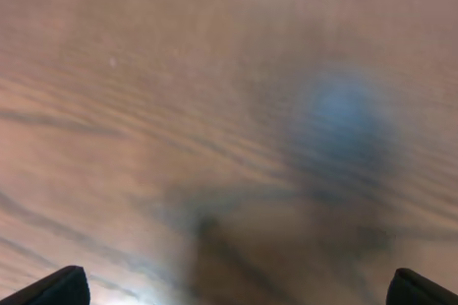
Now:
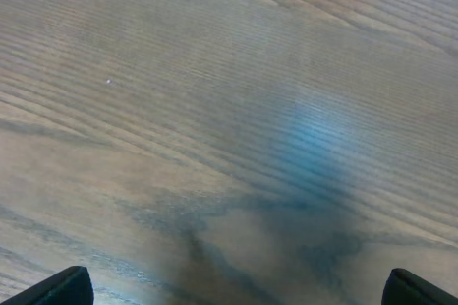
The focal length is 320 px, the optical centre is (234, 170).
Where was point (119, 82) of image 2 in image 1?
[123, 62]
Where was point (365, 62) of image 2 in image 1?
[401, 24]
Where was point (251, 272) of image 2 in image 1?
[265, 269]
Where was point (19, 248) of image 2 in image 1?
[31, 244]
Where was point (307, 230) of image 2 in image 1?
[327, 224]
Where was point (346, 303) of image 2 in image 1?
[368, 303]
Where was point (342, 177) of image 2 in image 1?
[369, 163]
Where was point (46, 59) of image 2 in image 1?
[47, 40]
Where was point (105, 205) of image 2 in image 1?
[114, 198]
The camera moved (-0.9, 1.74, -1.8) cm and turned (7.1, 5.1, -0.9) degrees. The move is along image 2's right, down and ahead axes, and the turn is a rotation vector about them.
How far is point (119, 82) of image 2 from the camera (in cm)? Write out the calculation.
Same point in image 1: (123, 62)
Lens distortion: small
With the camera's turn undone = (123, 62) rotated by (-7.1, -5.1, 0.9) degrees = (96, 100)
Parallax in x = 96 - 119 = -23 px
Pixels from centre = 96 - 234 = -138 px
Depth = (focal length * move right - pixels from centre * move ahead) / parallax = (320 * (-0.9) - (-138) * (-1.8)) / (-23) = (-288 - 248.4) / (-23) = -536.4 / (-23) = 23.3 cm
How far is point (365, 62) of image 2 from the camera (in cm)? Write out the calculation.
Same point in image 1: (401, 24)
Lens distortion: small
With the camera's turn undone = (401, 24) rotated by (-7.1, -5.1, 0.9) degrees = (362, 76)
Parallax in y = 76 - 62 = 14 px
Pixels from centre = 76 - 170 = -94 px
Depth = (focal length * move down - pixels from centre * move ahead) / parallax = (320 * 1.74 - (-94) * (-1.8)) / 14 = (556.8 - 169.2) / 14 = 387.6 / 14 = 27.7 cm
